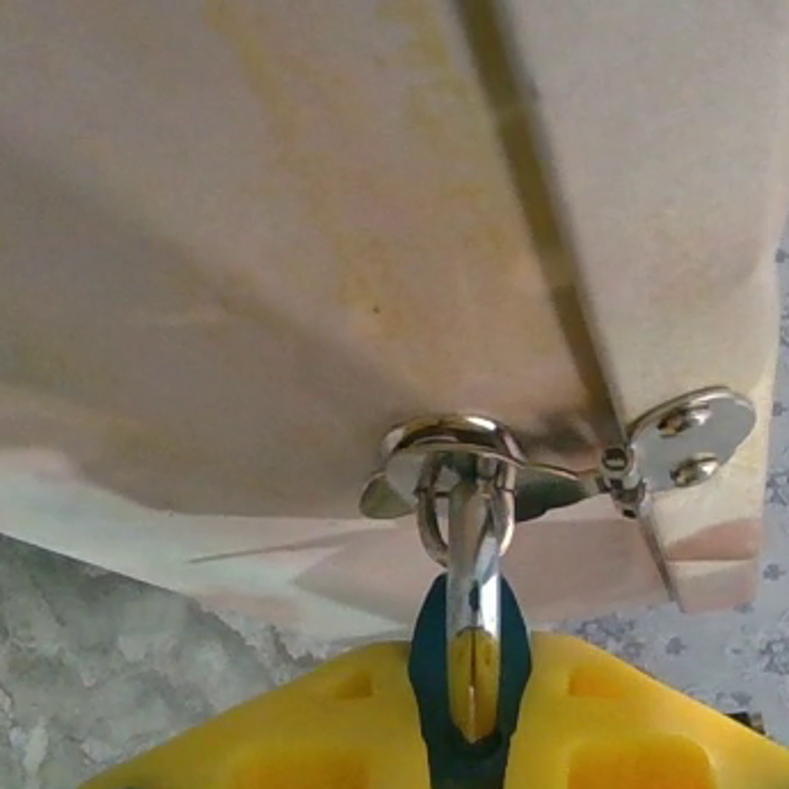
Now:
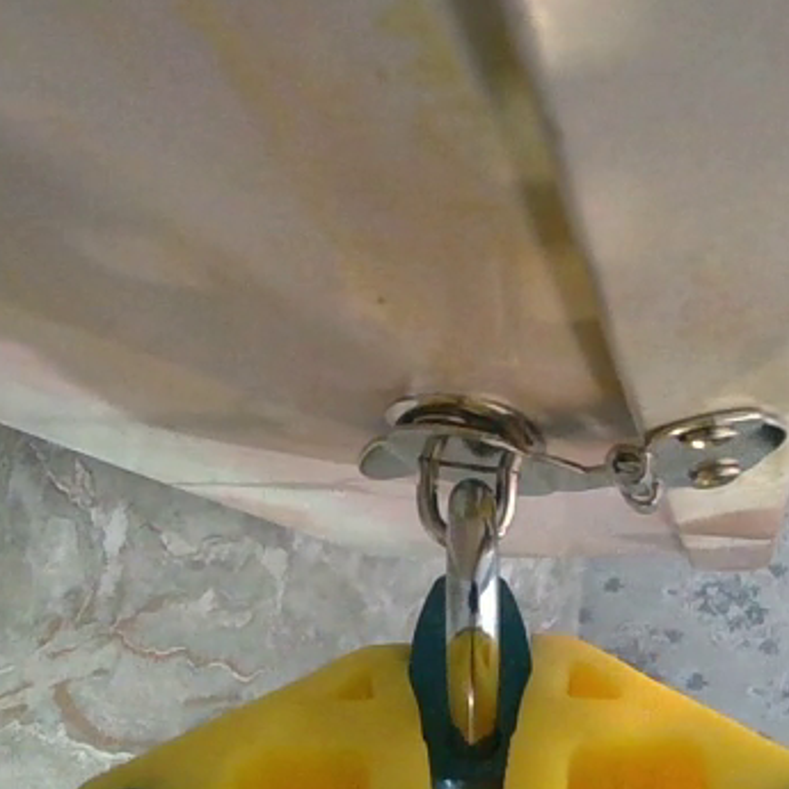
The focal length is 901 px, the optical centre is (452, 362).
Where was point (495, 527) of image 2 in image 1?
moved
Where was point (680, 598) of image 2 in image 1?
hidden
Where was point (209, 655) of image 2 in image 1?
out of view
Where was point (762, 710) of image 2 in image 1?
out of view
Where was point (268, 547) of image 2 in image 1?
hidden
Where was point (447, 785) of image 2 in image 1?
on the gripper
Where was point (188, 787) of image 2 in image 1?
on the gripper
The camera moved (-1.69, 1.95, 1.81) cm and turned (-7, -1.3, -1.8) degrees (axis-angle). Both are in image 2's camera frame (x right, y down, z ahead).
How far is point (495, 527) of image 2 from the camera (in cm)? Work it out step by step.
In image 1: it moved, so can't triangulate
Estimated depth ~ 7.8 cm
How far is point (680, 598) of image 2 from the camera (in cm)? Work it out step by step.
In image 1: hidden, so can't triangulate
Estimated depth ~ 64.2 cm
